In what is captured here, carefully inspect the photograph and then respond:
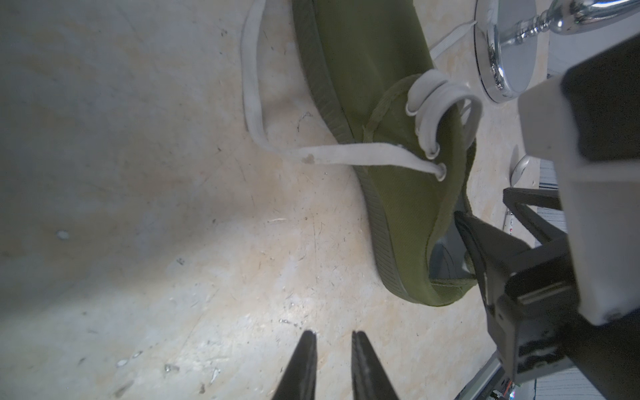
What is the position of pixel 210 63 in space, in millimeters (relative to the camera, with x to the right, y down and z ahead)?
(-63, -75, 122)

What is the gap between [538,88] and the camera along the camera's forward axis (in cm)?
7.1

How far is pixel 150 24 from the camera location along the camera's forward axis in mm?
107

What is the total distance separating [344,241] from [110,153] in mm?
149

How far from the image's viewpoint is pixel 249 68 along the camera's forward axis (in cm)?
13.2

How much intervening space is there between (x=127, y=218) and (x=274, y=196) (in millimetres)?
75

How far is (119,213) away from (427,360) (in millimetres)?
325

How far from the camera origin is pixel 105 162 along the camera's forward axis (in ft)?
0.34

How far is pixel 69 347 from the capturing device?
0.329 ft

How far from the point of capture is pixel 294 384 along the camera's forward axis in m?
0.07

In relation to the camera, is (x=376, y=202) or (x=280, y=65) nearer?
(x=280, y=65)

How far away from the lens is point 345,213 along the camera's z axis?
183 millimetres

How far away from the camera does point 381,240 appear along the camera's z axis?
0.19 m

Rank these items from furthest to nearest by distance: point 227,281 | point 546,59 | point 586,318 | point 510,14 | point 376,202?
point 546,59, point 510,14, point 376,202, point 227,281, point 586,318

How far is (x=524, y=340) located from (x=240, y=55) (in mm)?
191

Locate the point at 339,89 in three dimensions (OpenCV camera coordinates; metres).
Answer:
(0.008, -0.069, 0.136)

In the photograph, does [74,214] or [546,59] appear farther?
[546,59]
